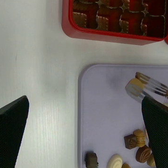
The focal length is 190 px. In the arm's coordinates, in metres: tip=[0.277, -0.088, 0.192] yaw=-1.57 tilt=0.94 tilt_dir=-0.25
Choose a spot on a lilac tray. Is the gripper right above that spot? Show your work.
Lilac tray: at (103, 107)
Spot straight below the gripper: (52, 92)
Offset right in the picture: about 0.095 m
Offset up in the picture: about -0.031 m
Picture right, in the arm's axes = (cos(yaw), sin(yaw)) = (cos(-1.57), sin(-1.57)) = (0.001, -1.000)
Picture up, in the arm's axes = (-sin(yaw), cos(yaw)) = (1.000, 0.001)
Move = offset right * picture right + offset up * picture up = 0.095 * (0.001, -1.000) + (-0.031) * (1.000, 0.001) = (-0.031, -0.095) m
New position = tip + move = (0.277, -0.088) + (-0.031, -0.095) = (0.246, -0.183) m
Length of the move = sqrt((-0.031)^2 + (-0.095)^2) = 0.100 m
Lined up (within 0.02 m)? 0.100 >= 0.02, so no
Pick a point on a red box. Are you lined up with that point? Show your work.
Red box: at (112, 37)
Spot straight below the gripper: (52, 92)
Offset right in the picture: about 0.090 m
Offset up in the picture: about 0.090 m
Picture right, in the arm's axes = (cos(yaw), sin(yaw)) = (cos(-1.57), sin(-1.57)) = (0.001, -1.000)
Picture up, in the arm's axes = (-sin(yaw), cos(yaw)) = (1.000, 0.001)
Move = offset right * picture right + offset up * picture up = 0.090 * (0.001, -1.000) + 0.090 * (1.000, 0.001) = (0.090, -0.090) m
New position = tip + move = (0.277, -0.088) + (0.090, -0.090) = (0.367, -0.178) m
Length of the move = sqrt(0.090^2 + (-0.090)^2) = 0.127 m
Lined up (within 0.02 m)? 0.127 >= 0.02, so no
